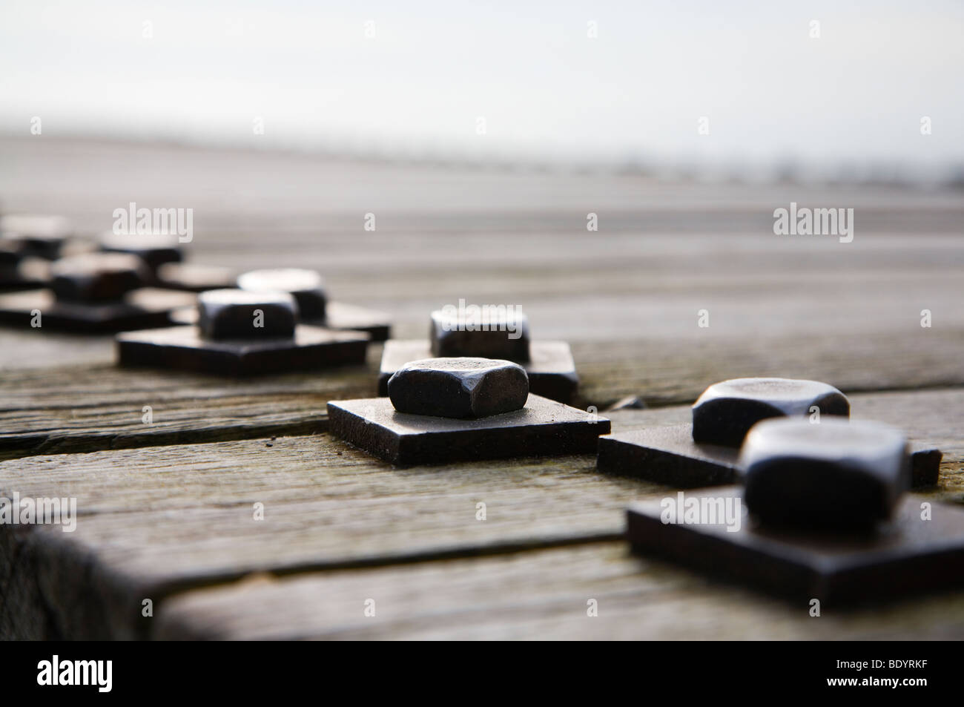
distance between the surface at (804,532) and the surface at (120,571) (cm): 15
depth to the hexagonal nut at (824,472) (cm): 33
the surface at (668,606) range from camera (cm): 33
